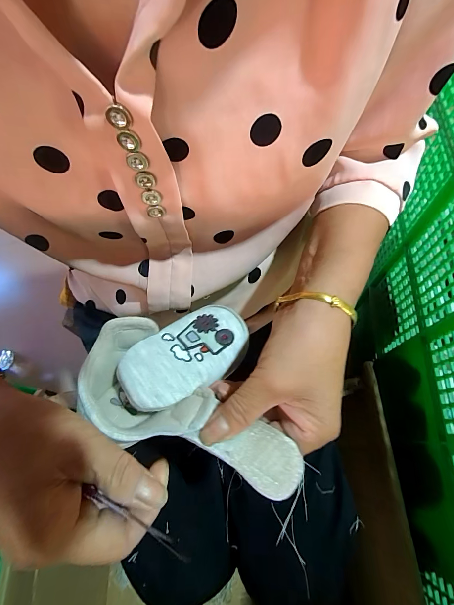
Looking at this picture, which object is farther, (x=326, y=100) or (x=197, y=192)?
(x=197, y=192)

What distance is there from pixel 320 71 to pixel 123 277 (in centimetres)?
20.7

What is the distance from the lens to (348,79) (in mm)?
145

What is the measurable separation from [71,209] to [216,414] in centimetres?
16.9

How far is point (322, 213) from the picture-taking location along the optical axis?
0.247 m

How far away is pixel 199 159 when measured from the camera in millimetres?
178

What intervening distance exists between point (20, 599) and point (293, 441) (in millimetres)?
449

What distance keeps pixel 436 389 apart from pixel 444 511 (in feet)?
0.473

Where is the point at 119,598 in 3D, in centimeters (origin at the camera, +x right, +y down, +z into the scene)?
(-20.2, 55.7, 55.5)

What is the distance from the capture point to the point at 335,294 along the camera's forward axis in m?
0.188

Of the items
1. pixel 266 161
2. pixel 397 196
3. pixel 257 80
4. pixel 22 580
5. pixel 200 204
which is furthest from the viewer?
pixel 22 580

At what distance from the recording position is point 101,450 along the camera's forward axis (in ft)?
0.496

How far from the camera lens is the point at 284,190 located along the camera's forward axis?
0.198 meters

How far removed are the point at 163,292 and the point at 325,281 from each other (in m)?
0.140

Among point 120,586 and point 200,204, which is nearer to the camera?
point 200,204

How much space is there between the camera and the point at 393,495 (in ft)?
1.152

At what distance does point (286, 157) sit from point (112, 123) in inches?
3.90

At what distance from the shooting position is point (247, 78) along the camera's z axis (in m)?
0.148

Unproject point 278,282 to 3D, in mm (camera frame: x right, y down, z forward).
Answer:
(58, -22, 331)

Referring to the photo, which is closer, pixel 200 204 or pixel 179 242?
pixel 200 204

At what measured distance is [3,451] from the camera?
0.135 metres

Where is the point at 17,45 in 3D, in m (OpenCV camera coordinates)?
(-0.093, -0.114, 0.131)

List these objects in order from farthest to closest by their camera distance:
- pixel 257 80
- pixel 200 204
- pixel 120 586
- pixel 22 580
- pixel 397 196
1. pixel 120 586
2. pixel 22 580
3. pixel 397 196
4. pixel 200 204
5. pixel 257 80
